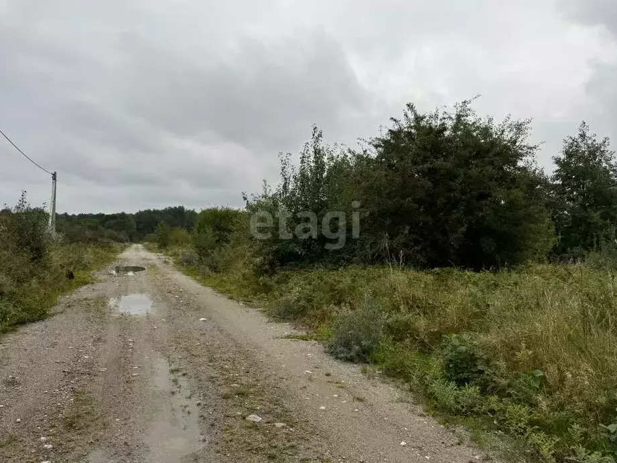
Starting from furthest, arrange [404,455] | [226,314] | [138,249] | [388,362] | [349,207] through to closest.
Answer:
[138,249], [349,207], [226,314], [388,362], [404,455]

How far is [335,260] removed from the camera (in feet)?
48.0

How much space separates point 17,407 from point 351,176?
37.5 ft

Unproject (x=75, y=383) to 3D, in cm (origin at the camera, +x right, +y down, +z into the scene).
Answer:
(-290, 189, 531)

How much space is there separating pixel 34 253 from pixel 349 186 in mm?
10758

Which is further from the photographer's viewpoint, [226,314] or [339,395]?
[226,314]

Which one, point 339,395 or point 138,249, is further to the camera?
point 138,249

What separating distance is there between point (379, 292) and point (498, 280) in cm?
257

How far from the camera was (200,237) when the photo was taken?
25.3m

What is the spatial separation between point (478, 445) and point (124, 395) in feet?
12.6

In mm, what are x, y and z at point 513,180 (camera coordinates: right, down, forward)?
(6530, -1632, 13588)

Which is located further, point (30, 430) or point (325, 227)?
point (325, 227)

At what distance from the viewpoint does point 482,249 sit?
44.8ft

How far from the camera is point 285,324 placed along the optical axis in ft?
31.1

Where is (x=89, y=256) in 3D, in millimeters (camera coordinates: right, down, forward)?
(-12365, 1419, 23966)

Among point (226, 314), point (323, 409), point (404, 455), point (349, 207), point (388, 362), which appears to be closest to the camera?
point (404, 455)

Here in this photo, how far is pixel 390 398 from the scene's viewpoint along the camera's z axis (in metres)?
5.22

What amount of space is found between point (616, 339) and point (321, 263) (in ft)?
33.7

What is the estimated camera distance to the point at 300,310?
9.99 metres

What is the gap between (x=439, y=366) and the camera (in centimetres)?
588

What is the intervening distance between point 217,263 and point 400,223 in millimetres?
10303

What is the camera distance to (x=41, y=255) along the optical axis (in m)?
14.3

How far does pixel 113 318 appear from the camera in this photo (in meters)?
9.27
